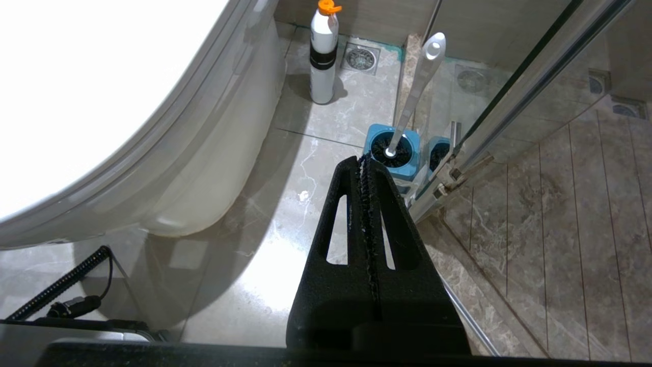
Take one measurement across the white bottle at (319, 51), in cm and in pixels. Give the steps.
Actual span ~ 5.5 cm
Edges: (310, 50), (336, 53)
Span in the image = sqrt((336 - 310)**2 + (53 - 50)**2) = 26 px
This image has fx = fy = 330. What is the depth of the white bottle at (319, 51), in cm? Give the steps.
Distance from the camera = focal length * actual span / span in the image = 330 * 5.5 / 26 = 69.8 cm
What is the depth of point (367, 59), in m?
0.919
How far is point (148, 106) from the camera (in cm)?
31.7
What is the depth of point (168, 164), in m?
0.380
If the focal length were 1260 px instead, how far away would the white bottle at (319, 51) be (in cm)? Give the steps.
Distance from the camera = focal length * actual span / span in the image = 1260 * 5.5 / 26 = 266.5 cm
